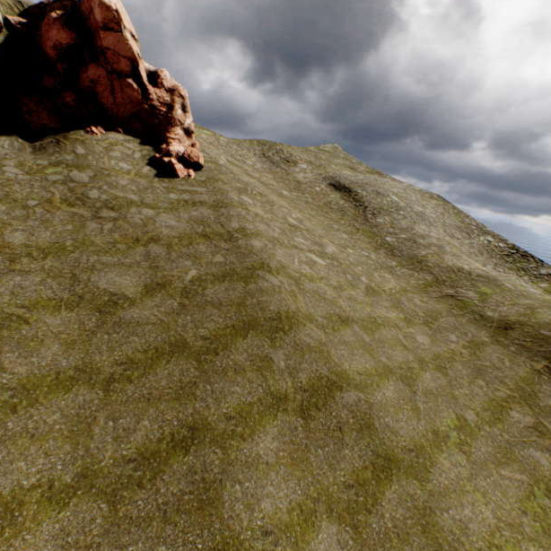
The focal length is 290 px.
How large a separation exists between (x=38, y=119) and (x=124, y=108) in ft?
17.4

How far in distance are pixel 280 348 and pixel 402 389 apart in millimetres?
6076

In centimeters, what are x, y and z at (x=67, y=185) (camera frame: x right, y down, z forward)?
(-1116, -486, 1546)

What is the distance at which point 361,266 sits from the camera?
23.1 meters

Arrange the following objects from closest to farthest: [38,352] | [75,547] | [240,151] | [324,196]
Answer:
[75,547]
[38,352]
[324,196]
[240,151]

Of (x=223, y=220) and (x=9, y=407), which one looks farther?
(x=223, y=220)

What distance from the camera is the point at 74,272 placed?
12.2m

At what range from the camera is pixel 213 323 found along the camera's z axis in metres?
12.0

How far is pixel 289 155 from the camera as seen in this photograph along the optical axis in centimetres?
4517

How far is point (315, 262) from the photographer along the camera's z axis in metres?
18.9

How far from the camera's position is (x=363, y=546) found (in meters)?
8.10

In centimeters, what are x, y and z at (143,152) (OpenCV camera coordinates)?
(-938, -877, 2037)

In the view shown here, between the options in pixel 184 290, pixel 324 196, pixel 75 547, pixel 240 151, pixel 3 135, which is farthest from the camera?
pixel 240 151

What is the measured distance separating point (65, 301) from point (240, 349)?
23.2ft

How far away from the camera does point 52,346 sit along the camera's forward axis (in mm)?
9944

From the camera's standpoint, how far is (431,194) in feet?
166

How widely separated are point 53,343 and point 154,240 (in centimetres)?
638

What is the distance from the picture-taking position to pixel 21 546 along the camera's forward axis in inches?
259

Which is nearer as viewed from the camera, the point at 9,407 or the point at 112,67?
the point at 9,407

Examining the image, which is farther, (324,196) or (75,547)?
(324,196)

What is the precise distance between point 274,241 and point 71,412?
1259 cm

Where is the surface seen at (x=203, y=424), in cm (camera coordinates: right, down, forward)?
(-231, 476, 924)

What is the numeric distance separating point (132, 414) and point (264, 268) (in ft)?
27.6
